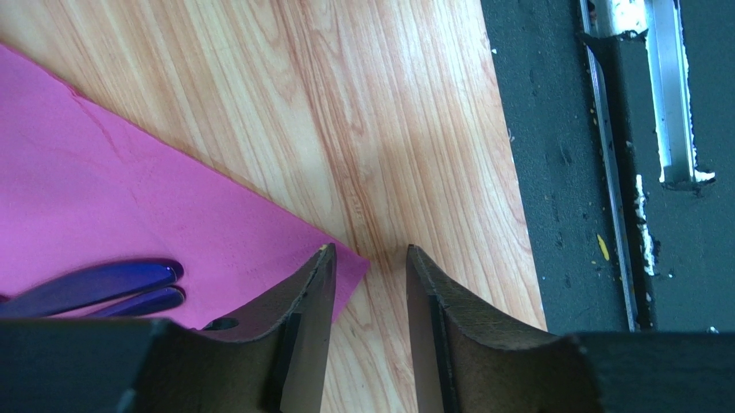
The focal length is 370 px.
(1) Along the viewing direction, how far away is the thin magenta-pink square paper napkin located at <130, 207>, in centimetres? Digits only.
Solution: 16.0
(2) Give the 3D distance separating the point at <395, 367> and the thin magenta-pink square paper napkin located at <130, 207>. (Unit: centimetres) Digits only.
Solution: 13.6
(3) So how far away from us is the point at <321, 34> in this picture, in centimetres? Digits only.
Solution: 13.6
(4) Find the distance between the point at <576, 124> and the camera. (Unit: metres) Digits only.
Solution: 0.147
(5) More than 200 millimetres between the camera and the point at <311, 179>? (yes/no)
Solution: No
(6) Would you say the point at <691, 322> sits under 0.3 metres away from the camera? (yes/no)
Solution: Yes
